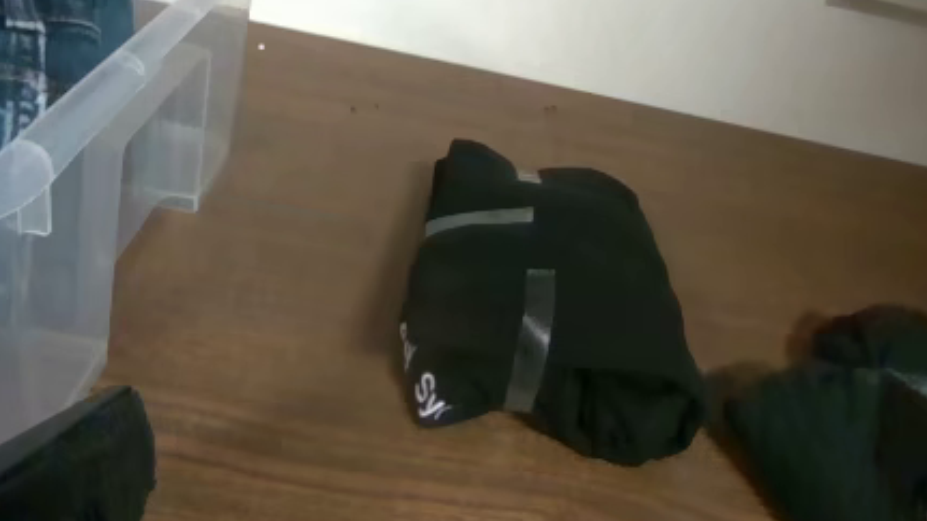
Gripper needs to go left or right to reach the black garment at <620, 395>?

My answer: right.

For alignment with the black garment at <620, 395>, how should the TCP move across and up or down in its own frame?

Go 5.6 cm right and 13.2 cm down.

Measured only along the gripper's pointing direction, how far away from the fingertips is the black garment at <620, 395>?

15.0 cm along the approach axis.

